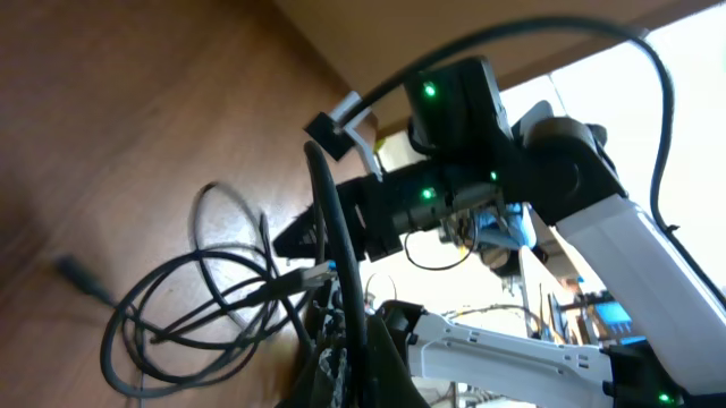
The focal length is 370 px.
range offset the spot at pixel (x=374, y=64) behind the spot at pixel (x=589, y=234) (centimeters) ... 48.7
camera depth of the spot at pixel (x=22, y=291) (centimeters) ... 30.3
distance from camera to the spot at pixel (x=179, y=134) (centimeters) ... 45.8
